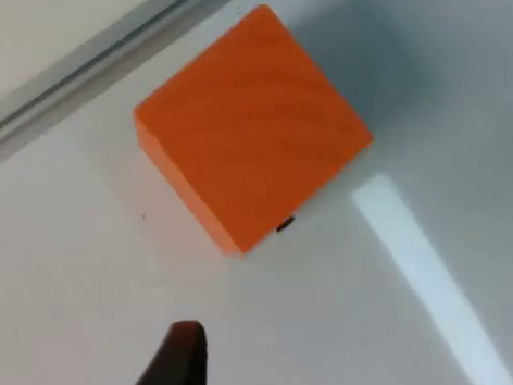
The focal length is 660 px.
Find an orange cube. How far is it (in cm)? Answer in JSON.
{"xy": [248, 129], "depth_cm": 19.1}
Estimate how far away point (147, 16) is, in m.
0.25
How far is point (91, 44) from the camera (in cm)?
24.5
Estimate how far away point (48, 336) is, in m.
0.23
